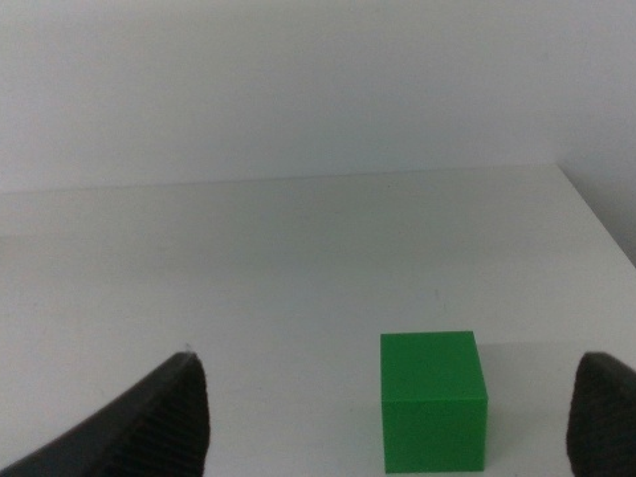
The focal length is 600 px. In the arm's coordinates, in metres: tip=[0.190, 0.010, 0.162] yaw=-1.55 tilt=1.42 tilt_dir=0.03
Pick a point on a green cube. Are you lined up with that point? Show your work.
Green cube: at (431, 382)
Spot straight below the gripper: below the picture
Gap right in the picture ≈ 0.027 m
Gap up in the picture ≈ 0.136 m
Picture right, in the arm's axes = (cos(yaw), sin(yaw)) = (cos(-1.55), sin(-1.55)) = (0.021, -1.000)
Picture up, in the arm's axes = (-sin(yaw), cos(yaw)) = (1.000, 0.021)
Move = gap right · picture right + gap up · picture up = 0.027 · (0.021, -1.000) + 0.136 · (1.000, 0.021) = (0.137, -0.024) m
Target = tip + move = (0.190, 0.010) + (0.137, -0.024) = (0.327, -0.014) m
Length of the move = √(0.137² + (-0.024)²) = 0.139 m
Lined up (within 0.02 m)? 0.139 ≥ 0.02, so no
